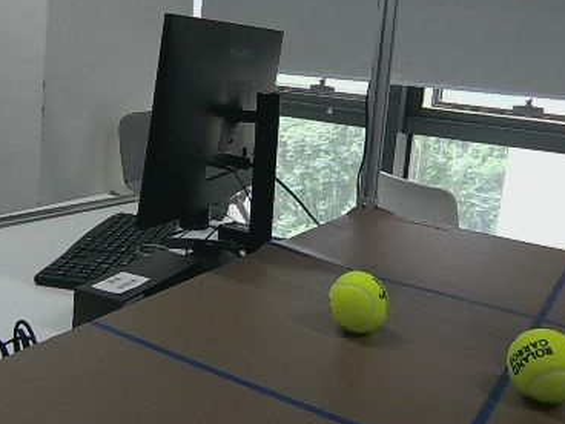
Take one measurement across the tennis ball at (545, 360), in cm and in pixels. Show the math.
Real size ≈ 6.6 cm
Endpoints: (545, 329), (545, 401)
Size in pixels = 401 − 329 = 72 px
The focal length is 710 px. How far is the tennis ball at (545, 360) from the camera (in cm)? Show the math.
Distance from the camera = focal length × real size / size in pixels = 710 × 6.6 / 72 = 65.1 cm
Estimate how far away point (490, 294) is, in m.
0.980
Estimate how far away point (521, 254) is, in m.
1.194
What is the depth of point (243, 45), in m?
1.273
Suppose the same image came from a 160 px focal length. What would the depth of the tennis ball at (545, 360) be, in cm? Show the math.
Distance from the camera = focal length × real size / size in pixels = 160 × 6.6 / 72 = 14.7 cm
